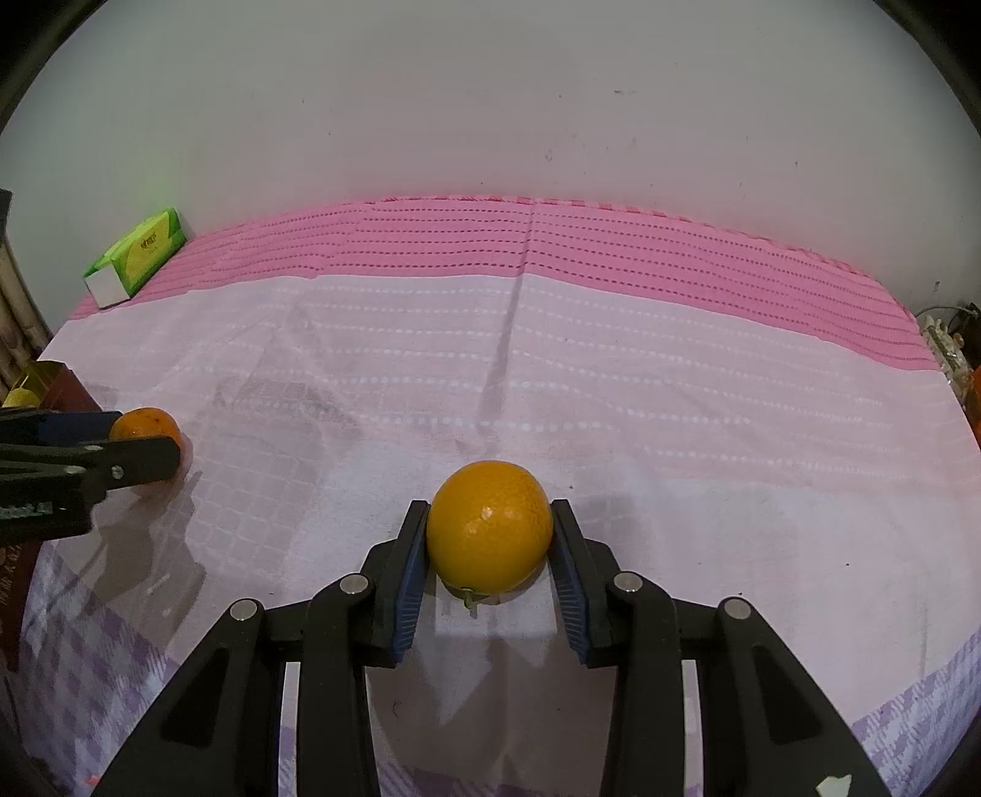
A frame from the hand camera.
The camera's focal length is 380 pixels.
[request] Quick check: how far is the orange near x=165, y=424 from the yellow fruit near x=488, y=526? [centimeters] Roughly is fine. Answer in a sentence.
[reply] The segment joining the orange near x=165, y=424 and the yellow fruit near x=488, y=526 has a length of 15 cm.
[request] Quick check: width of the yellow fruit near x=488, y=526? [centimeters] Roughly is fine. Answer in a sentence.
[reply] The real width of the yellow fruit near x=488, y=526 is roughly 3 cm.
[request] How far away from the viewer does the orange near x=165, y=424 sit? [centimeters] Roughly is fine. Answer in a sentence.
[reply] The camera sees the orange near x=165, y=424 at a depth of 13 cm.
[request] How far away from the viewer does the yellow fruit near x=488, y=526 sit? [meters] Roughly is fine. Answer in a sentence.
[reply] In camera coordinates, the yellow fruit near x=488, y=526 has a depth of 0.09 m.
